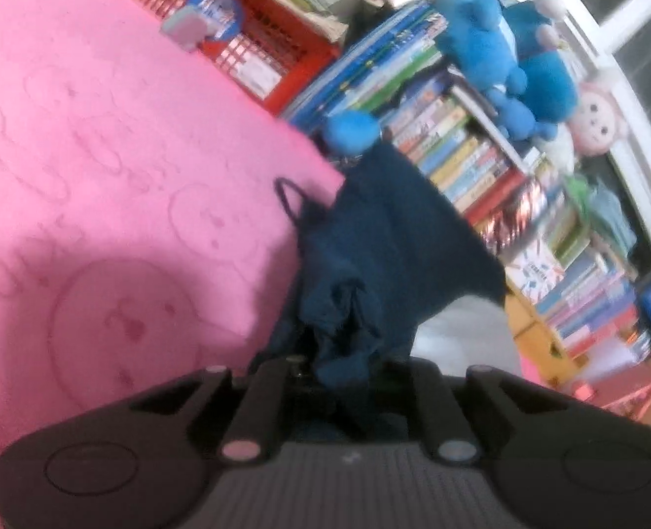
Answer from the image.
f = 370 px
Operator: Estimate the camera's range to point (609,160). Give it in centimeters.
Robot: 67.4
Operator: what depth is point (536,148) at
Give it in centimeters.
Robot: 59.1
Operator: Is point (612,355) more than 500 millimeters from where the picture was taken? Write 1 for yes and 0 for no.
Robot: 1
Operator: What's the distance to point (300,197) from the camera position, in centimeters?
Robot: 36.0
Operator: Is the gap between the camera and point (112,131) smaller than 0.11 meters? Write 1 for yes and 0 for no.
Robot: 0
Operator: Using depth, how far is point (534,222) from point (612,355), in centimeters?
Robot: 41.4
